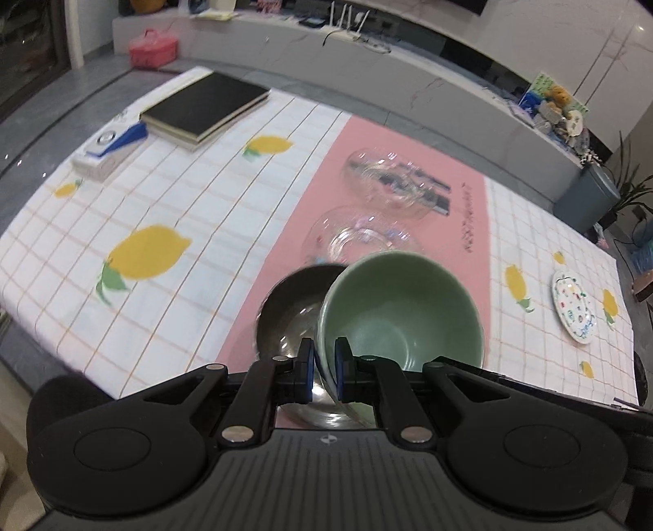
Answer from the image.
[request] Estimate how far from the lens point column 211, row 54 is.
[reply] About 135.6 cm from the camera.
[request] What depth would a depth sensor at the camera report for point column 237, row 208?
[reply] Its depth is about 37.0 cm.
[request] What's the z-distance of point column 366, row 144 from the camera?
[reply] I'd estimate 50.5 cm.
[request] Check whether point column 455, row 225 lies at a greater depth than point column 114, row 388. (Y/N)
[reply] Y
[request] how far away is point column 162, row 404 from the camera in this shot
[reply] It's about 6.5 cm away.
